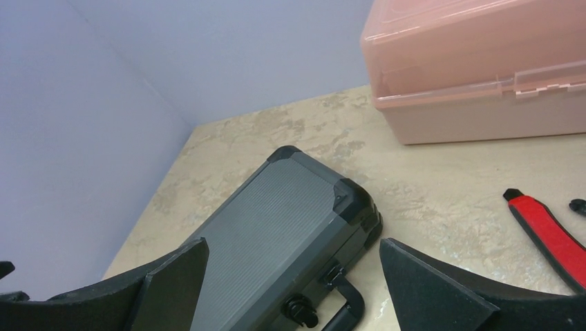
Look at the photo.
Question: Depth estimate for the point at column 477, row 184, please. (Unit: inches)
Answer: Roughly 16.3in from the viewpoint.

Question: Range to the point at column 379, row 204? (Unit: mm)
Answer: 470mm from the camera.

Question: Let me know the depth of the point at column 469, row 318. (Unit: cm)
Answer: About 7.2cm.

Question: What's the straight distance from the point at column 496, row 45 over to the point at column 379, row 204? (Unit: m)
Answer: Around 0.257m, point to point.

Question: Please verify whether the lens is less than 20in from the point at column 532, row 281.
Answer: Yep.

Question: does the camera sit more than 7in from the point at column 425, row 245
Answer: Yep.

